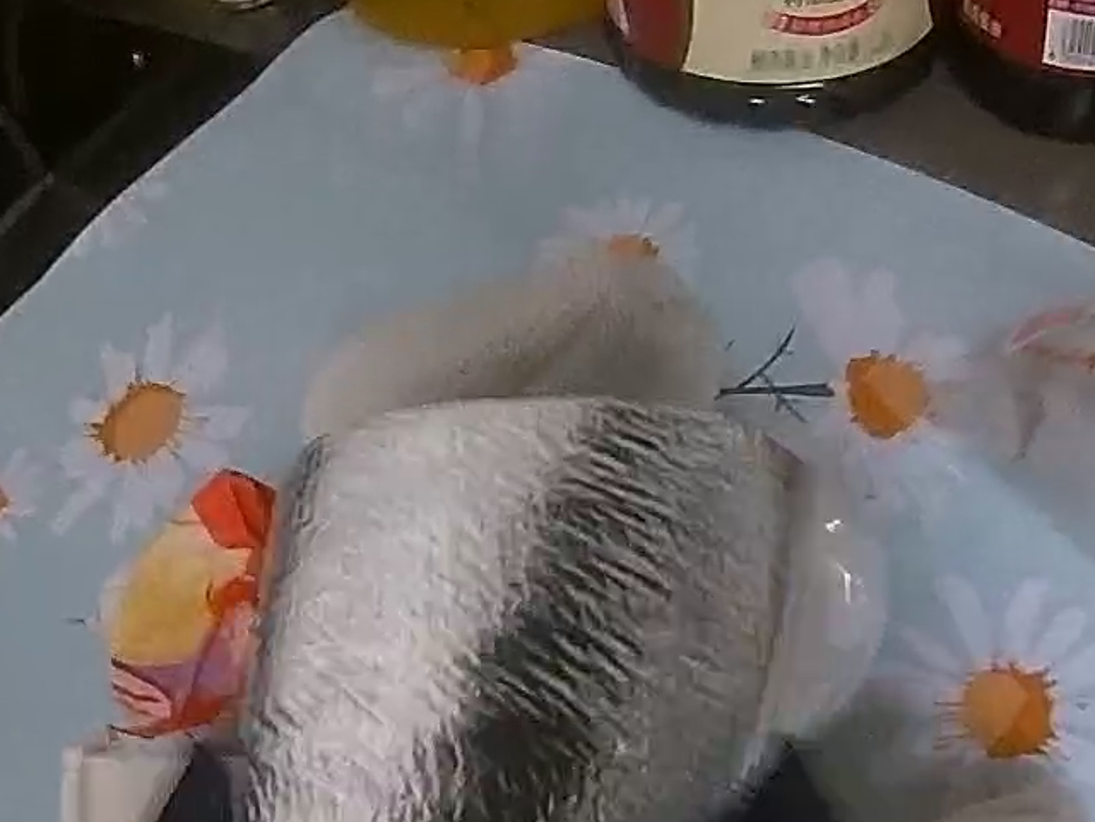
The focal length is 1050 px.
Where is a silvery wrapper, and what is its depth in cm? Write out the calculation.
Position in the image: (517, 632)
Edges: (247, 747), (723, 819)
Size in pixels = √((723 − 247)² + (819 − 747)²) = 481 px
Real size ≈ 4.9 cm
Distance from the camera = focal length × real size ÷ size in pixels = 1050 × 4.9 ÷ 481 = 10.7 cm
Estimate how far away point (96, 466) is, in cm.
26.8
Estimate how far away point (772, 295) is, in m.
0.238
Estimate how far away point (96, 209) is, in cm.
64.7
